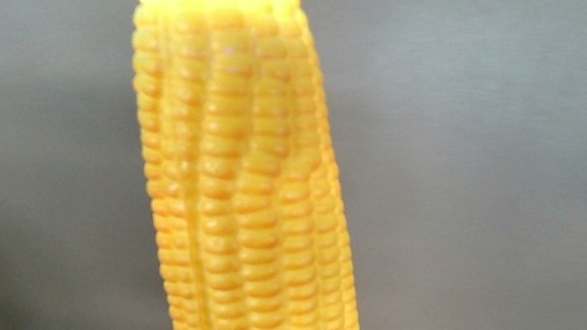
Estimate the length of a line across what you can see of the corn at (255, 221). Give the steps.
Real span ~ 4.2 cm
Opposite edges: (157, 237), (342, 208)
Span in the image = sqrt((342 - 157)**2 + (237 - 208)**2) = 187 px
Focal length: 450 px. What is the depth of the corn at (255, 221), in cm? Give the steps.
Depth = focal length * real span / span in the image = 450 * 4.2 / 187 = 10.1 cm
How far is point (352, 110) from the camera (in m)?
0.27
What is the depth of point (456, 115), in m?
0.27
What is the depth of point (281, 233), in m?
0.10
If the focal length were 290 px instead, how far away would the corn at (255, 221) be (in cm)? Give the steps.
Depth = focal length * real span / span in the image = 290 * 4.2 / 187 = 6.5 cm
